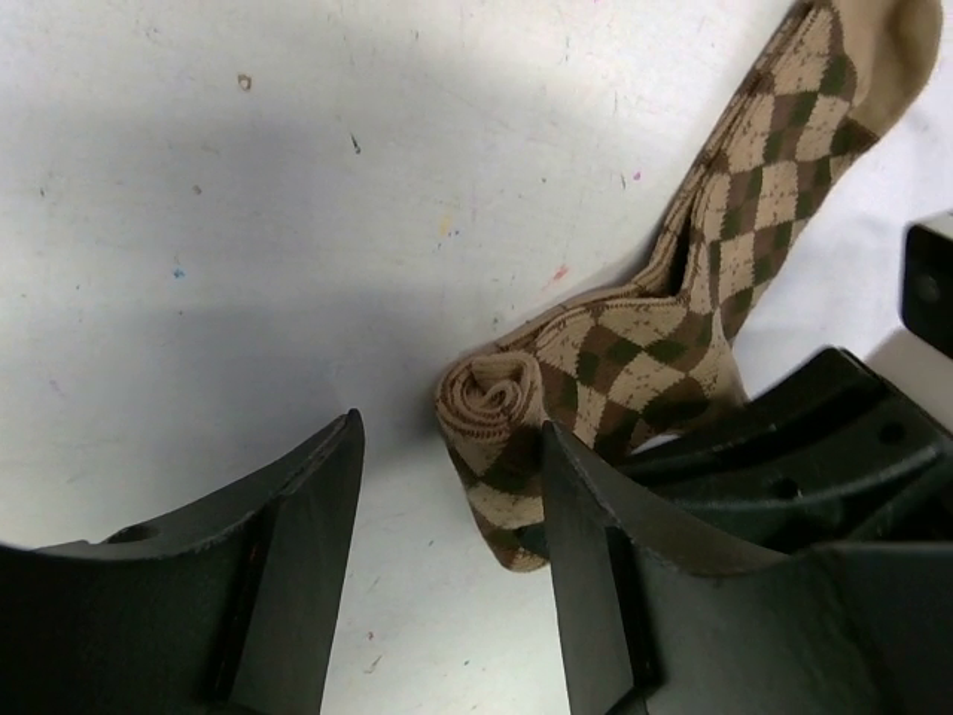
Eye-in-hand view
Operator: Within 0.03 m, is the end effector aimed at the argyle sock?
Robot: Nope
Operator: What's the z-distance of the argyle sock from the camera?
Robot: 0.204 m
